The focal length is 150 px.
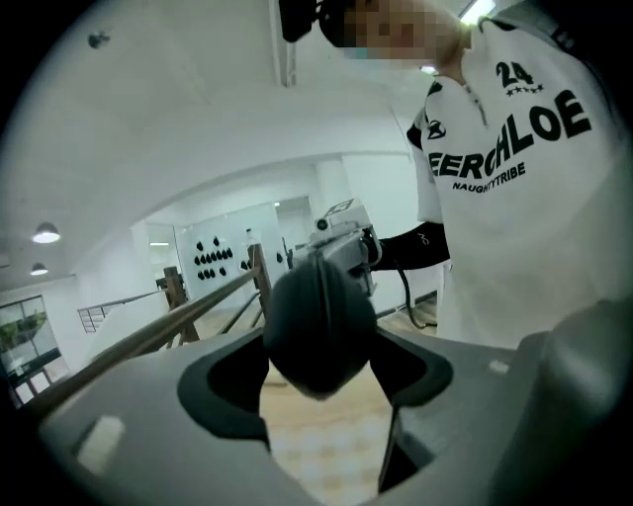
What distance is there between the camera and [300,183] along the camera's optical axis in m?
3.353

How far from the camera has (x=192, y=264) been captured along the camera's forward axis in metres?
3.160

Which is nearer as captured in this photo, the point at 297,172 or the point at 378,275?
the point at 378,275

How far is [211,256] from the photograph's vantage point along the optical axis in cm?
327.8

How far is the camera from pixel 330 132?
156.3 cm

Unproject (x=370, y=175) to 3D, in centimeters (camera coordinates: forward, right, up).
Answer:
(167.0, 64.6, 99.9)

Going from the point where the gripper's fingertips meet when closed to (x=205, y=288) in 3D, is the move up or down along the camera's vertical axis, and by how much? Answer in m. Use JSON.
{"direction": "down", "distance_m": 0.790}

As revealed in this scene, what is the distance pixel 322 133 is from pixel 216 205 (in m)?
3.018

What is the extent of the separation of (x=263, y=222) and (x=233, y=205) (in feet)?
2.815

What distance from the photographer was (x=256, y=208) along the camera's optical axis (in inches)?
133.33

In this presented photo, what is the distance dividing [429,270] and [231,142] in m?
3.057

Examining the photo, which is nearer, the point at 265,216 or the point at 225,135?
the point at 225,135

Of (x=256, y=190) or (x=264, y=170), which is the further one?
(x=256, y=190)

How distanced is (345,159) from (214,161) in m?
1.604

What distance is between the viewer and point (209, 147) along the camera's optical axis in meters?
1.375

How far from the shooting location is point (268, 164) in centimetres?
153.2

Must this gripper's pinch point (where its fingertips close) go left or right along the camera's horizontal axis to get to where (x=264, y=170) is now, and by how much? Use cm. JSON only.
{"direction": "left", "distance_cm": 66.6}

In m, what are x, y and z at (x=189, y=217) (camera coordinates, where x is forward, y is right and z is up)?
(3.029, -3.267, 0.956)

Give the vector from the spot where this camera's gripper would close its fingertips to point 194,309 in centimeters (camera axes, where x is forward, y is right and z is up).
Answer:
(38.4, -52.2, -17.3)

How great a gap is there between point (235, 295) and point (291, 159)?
3.426m

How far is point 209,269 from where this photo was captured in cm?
328.0

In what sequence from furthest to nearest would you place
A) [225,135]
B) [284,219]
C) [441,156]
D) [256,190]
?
1. [284,219]
2. [256,190]
3. [225,135]
4. [441,156]

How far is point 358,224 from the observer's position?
0.730 ft

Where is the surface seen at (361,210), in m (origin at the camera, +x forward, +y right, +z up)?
(0.220, 0.067, 0.071)

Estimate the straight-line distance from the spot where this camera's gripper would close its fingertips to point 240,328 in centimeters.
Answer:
296.7

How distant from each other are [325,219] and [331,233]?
0.027 m

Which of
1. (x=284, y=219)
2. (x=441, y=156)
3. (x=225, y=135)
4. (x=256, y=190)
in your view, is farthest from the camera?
(x=284, y=219)
